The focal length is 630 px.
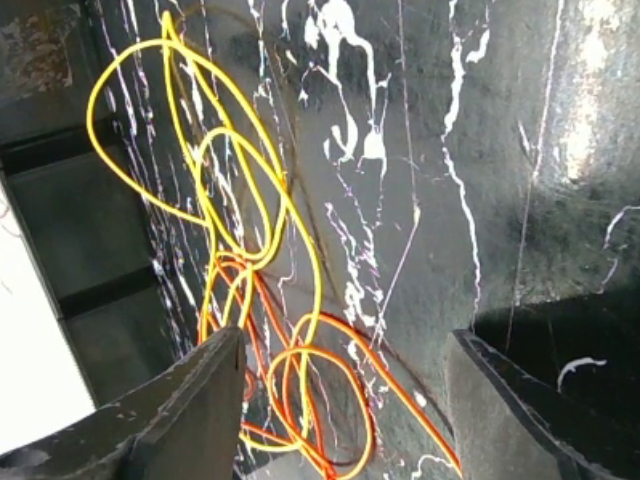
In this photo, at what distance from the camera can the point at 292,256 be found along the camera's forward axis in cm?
22.6

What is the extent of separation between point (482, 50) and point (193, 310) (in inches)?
13.60

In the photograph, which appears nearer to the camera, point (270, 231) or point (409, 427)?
point (409, 427)

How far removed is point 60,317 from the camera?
1.507 ft

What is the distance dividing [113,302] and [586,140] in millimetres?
436

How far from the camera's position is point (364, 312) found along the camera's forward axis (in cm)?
18.9

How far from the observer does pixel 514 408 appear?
91mm

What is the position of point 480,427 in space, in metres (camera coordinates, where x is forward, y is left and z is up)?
(0.109, -0.028, -0.033)

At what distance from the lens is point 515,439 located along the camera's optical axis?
8.6 cm

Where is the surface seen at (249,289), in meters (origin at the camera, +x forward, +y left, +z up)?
(0.276, 0.031, -0.022)

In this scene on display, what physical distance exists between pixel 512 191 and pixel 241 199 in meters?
0.154

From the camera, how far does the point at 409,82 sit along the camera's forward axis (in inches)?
5.15

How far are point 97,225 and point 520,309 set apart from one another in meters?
0.375

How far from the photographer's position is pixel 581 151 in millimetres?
98

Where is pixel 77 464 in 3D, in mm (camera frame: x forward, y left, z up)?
(71, 27, -25)

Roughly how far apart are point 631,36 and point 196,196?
0.250 metres

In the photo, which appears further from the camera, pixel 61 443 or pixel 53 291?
pixel 53 291

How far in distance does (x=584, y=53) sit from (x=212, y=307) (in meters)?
0.294

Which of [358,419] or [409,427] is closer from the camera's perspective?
[409,427]

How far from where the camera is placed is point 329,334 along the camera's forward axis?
0.219 meters

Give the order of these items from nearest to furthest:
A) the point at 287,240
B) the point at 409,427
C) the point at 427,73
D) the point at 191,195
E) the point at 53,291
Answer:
the point at 427,73, the point at 409,427, the point at 287,240, the point at 191,195, the point at 53,291

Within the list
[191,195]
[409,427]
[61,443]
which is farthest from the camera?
[191,195]

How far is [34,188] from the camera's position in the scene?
1.332ft
